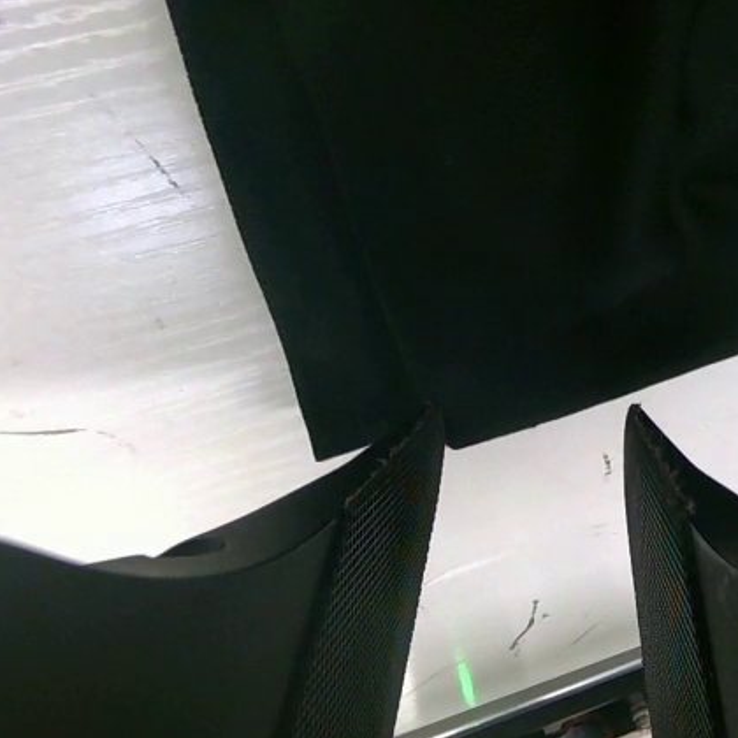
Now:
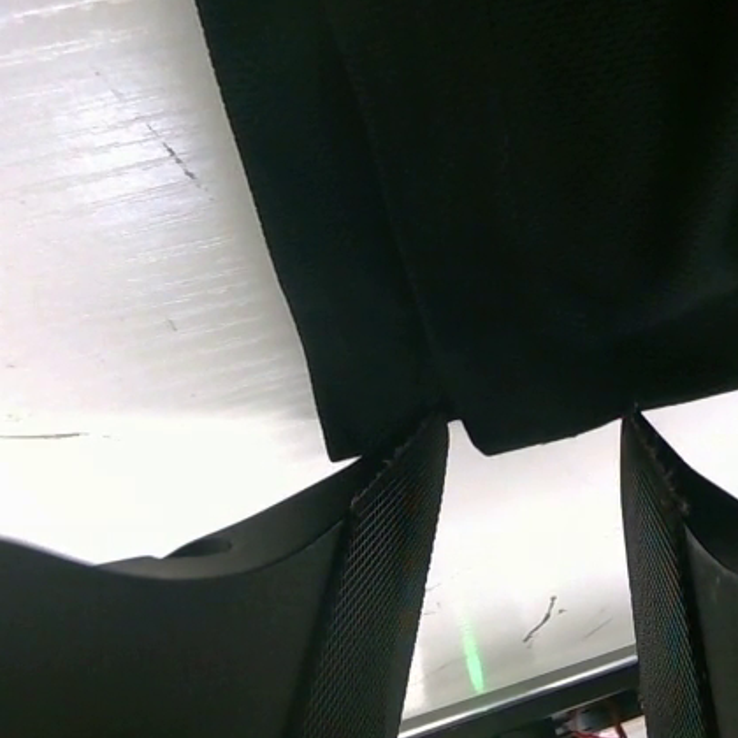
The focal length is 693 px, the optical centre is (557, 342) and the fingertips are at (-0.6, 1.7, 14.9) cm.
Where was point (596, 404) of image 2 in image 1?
[557, 393]
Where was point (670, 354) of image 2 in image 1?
[621, 343]
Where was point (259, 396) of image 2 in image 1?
[241, 391]
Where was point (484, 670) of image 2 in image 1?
[474, 680]
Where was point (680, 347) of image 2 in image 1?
[629, 336]
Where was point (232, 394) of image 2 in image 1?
[216, 390]
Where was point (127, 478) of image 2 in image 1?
[120, 475]
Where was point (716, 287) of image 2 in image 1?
[652, 274]
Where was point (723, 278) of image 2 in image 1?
[657, 265]
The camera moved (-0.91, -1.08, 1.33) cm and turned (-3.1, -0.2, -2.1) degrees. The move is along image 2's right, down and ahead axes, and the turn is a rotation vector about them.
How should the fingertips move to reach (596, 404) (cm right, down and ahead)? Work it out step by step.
In image 1: (557, 393)
Lens distortion: small
With the camera's turn undone = (557, 393) rotated by (3.1, 0.2, 2.1) degrees = (558, 355)
Parallax in y = 355 - 404 = -49 px
Pixels from centre = 355 - 342 = 13 px
Depth = (focal length × move down - pixels from centre × move ahead) / parallax = (693 × (-1.08) - 13 × 1.33) / (-49) = (-748.44 - 17.29) / (-49) = -765.73 / (-49) = 15.6 cm
Right of the camera = (x - centre x) × depth / focal length = (596 - 557) × 15.6 / 693 = 0.9 cm
Down from the camera = (y - centre y) × depth / focal length = (404 - 342) × 15.6 / 693 = 1.4 cm
Offset = (right, down, depth) - fingertips = (0.9, 1.4, 15.6) - (-0.6, 1.7, 14.9) = (1.5, -0.3, 0.7) cm
Between the fingers? maybe
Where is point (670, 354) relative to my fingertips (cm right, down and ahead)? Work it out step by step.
In image 1: (621, 343)
Lens distortion: small
With the camera's turn undone = (621, 343) rotated by (3.1, 0.2, 2.1) degrees = (624, 308)
Parallax in x = 624 - 670 = -46 px
Pixels from centre = 624 - 557 = 67 px
Depth = (focal length × move right - pixels from centre × move ahead) / parallax = (693 × (-0.91) - 67 × 1.33) / (-46) = (-630.63 - 89.11) / (-46) = -719.74 / (-46) = 15.6 cm
Right of the camera = (x - centre x) × depth / focal length = (670 - 557) × 15.6 / 693 = 2.5 cm
Down from the camera = (y - centre y) × depth / focal length = (354 - 342) × 15.6 / 693 = 0.3 cm
Offset = (right, down, depth) - fingertips = (2.5, 0.3, 15.6) - (-0.6, 1.7, 14.9) = (3.1, -1.4, 0.7) cm
Between the fingers? no
